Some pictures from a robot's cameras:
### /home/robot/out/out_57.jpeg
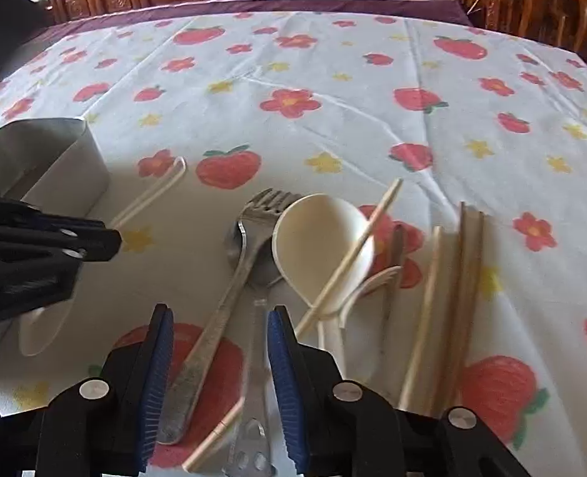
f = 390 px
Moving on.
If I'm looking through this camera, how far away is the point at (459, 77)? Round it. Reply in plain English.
Somewhere near 0.38 m.
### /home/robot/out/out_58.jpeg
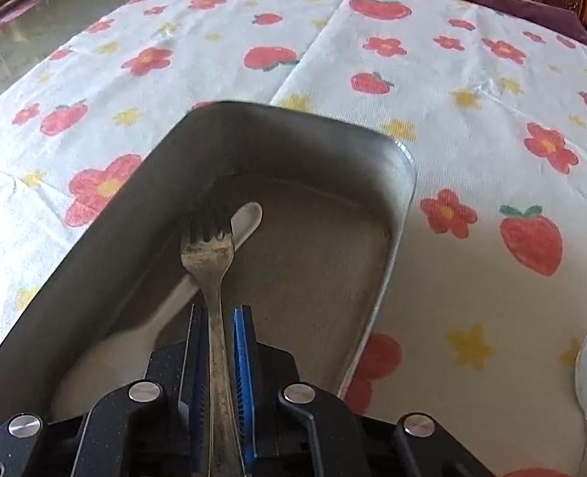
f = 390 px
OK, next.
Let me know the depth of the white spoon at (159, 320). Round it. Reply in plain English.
It's roughly 0.18 m from the lens.
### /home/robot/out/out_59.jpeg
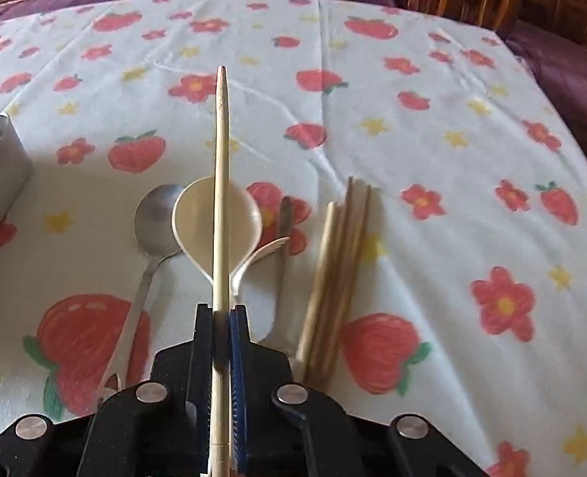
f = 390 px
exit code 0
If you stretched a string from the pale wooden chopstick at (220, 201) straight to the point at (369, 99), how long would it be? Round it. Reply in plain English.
roughly 0.27 m
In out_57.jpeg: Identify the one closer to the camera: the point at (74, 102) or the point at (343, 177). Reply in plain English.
I'd say the point at (343, 177).
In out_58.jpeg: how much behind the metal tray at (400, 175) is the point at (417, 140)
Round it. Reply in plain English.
Close to 0.08 m.
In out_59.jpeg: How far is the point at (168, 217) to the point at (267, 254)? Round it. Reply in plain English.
Looks like 0.07 m.
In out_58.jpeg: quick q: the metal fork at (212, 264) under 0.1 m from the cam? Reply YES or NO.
NO
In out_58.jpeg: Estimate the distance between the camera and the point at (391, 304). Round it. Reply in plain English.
Close to 0.19 m.
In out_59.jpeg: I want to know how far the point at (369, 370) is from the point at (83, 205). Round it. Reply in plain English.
roughly 0.23 m
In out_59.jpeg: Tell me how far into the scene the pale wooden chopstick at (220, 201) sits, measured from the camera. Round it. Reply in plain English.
Estimated at 0.15 m.
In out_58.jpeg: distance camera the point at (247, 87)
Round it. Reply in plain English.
Its depth is about 0.30 m.
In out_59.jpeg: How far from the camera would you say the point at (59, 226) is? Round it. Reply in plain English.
Somewhere near 0.24 m.
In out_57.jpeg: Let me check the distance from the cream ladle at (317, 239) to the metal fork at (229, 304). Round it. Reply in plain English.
Looks like 0.06 m.
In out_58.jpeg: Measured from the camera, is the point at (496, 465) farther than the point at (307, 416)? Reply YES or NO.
YES
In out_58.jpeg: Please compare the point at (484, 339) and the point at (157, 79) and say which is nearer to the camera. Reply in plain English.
The point at (484, 339) is in front.
